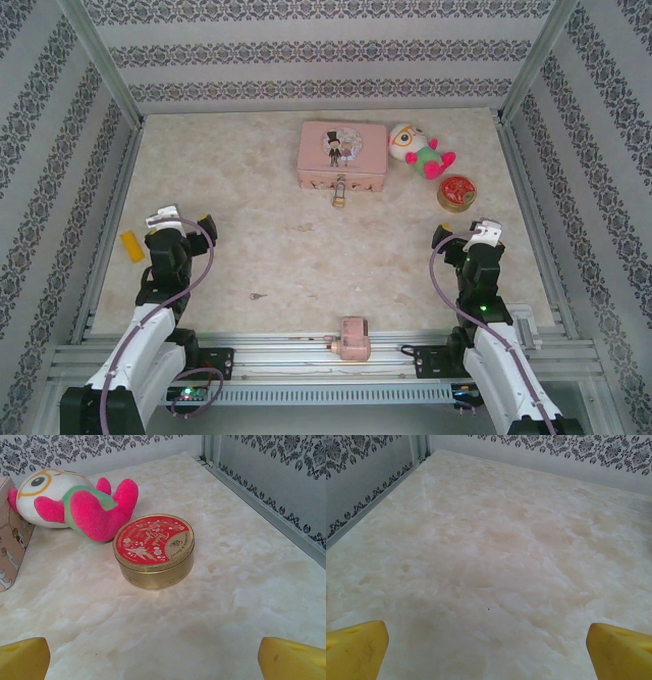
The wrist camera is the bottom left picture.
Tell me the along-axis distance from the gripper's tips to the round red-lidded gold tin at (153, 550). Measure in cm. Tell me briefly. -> Close to 15.6 centimetres.
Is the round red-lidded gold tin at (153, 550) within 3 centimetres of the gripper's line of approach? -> yes
